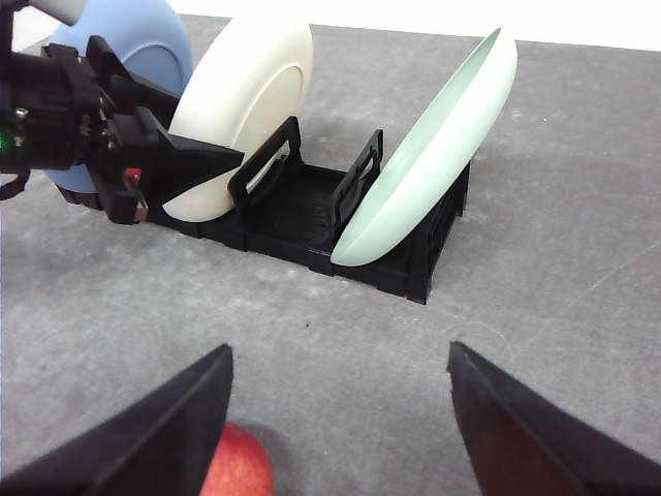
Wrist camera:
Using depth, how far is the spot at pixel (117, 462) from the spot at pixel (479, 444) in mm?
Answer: 72 millimeters.
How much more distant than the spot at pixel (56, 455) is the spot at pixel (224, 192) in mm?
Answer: 296 millimeters.
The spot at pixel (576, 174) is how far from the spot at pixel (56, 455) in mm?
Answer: 464 millimeters.
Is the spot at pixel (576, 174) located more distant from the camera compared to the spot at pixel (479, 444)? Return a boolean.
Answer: True
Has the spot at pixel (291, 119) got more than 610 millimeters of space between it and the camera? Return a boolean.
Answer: False
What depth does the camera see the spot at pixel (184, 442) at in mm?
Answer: 93 millimeters.
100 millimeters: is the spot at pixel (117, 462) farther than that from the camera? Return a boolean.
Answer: False
